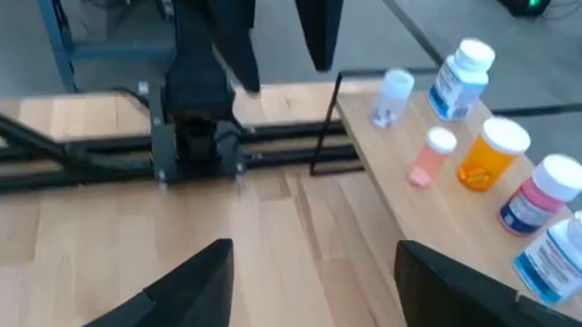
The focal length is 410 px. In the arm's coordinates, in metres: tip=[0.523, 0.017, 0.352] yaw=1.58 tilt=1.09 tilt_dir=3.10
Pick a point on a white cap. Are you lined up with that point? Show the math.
White cap: pixel (559, 174)
Where the gripper would land if it went straight down: below the picture
Gap right in the picture ~ 0.246 m
Gap up in the picture ~ 0.184 m
Picture right, in the arm's axes = (cos(yaw), sin(yaw)) = (cos(1.58), sin(1.58)) = (-0.009, 1.000)
Picture up, in the arm's axes = (-sin(yaw), cos(yaw)) = (-1.000, -0.009)
Move = gap right * picture right + gap up * picture up = 0.246 * (-0.009, 1.000) + 0.184 * (-1.000, -0.009) = (-0.186, 0.244) m
Goal = tip + move = (0.523, 0.017) + (-0.186, 0.244) = (0.337, 0.261) m
Length of the move = sqrt((-0.186)**2 + 0.244**2) = 0.307 m
Lined up (within 0.02 m)? 0.307 >= 0.02, so no
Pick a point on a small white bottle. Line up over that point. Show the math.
Small white bottle: pixel (397, 81)
Where the gripper would land if it went straight down: below the picture
Gap right in the picture ~ 0.137 m
Gap up in the picture ~ 0.328 m
Picture right, in the arm's axes = (cos(yaw), sin(yaw)) = (cos(1.58), sin(1.58)) = (-0.009, 1.000)
Picture up, in the arm's axes = (-sin(yaw), cos(yaw)) = (-1.000, -0.009)
Move = gap right * picture right + gap up * picture up = 0.137 * (-0.009, 1.000) + 0.328 * (-1.000, -0.009) = (-0.329, 0.134) m
Goal = tip + move = (0.523, 0.017) + (-0.329, 0.134) = (0.194, 0.151) m
Length of the move = sqrt((-0.329)**2 + 0.134**2) = 0.355 m
Lined up before moving (within 0.02 m)? 0.355 >= 0.02, so no
